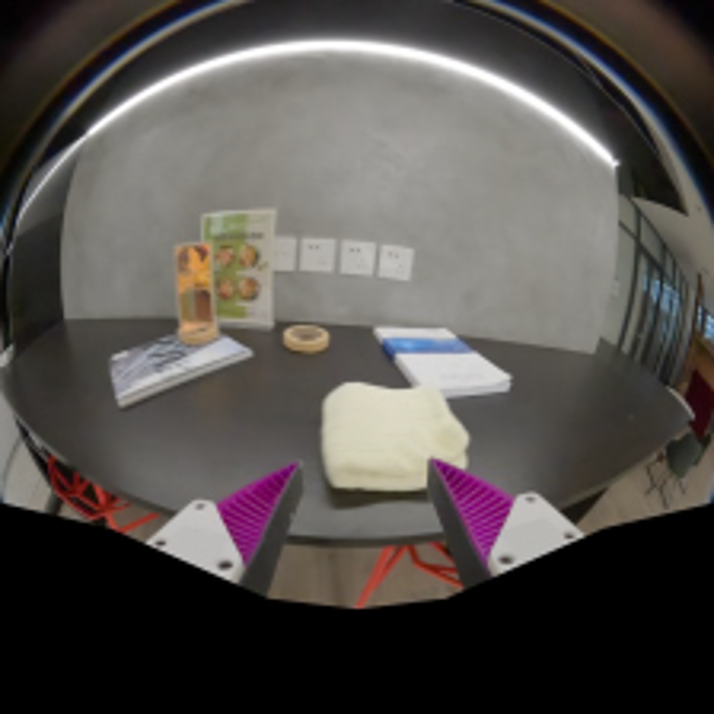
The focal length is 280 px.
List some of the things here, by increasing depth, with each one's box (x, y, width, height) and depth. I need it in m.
- cream folded towel: [322, 382, 147, 109], 0.313 m
- gray magazine: [108, 335, 144, 73], 0.426 m
- tan tape roll: [178, 325, 42, 19], 0.559 m
- blue and white book: [376, 328, 137, 70], 0.588 m
- green and white box: [201, 210, 76, 118], 0.608 m
- tan tape roll: [284, 325, 44, 29], 0.638 m
- red metal chair: [357, 542, 105, 67], 0.643 m
- white wall socket: [274, 236, 22, 35], 0.673 m
- white wall socket: [300, 239, 35, 35], 0.687 m
- white wall socket: [341, 239, 35, 38], 0.694 m
- white wall socket: [379, 245, 35, 35], 0.707 m

